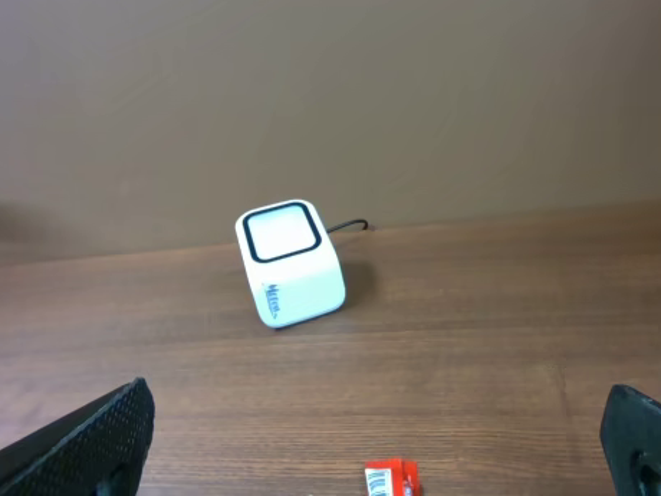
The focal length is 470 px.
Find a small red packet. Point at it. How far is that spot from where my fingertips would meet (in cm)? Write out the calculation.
Where the fingertips would meet: pixel (376, 407), depth ≈ 9.5 cm
Small red packet: pixel (400, 467), depth ≈ 29.0 cm
Ahead = object depth − fingertip depth = 29.0 − 9.5 = 19.5 cm
Right of the fingertips ≈ 1.4 cm
Down from the fingertips ≈ 11.0 cm
Total distance = √(ahead² + right² + down²) = √(19.5² + 1.4² + 11.0²) = 22.4 cm
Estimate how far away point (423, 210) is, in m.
0.629
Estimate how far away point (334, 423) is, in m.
0.339
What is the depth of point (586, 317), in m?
0.403
